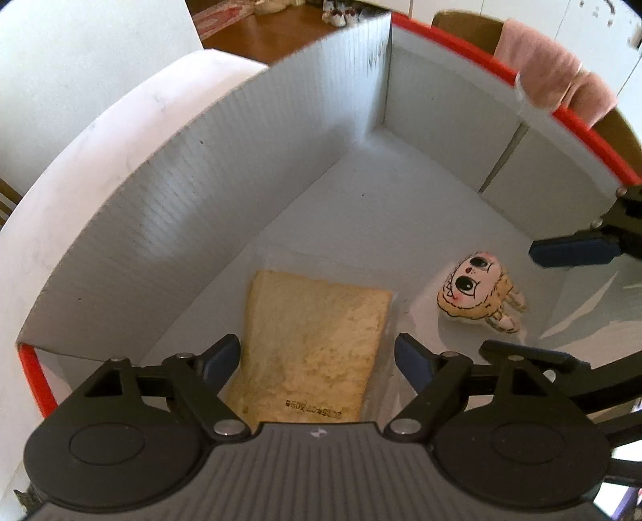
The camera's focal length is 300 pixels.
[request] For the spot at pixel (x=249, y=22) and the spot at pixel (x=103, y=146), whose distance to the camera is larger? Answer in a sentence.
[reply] The spot at pixel (x=249, y=22) sits farther back.
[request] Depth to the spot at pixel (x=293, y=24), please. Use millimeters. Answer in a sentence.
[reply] The camera is 1574 mm from the spot at pixel (x=293, y=24).
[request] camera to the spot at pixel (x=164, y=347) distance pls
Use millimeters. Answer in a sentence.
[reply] It's roughly 172 mm from the lens.
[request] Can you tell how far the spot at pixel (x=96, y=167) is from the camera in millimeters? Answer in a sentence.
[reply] It's roughly 246 mm from the lens.
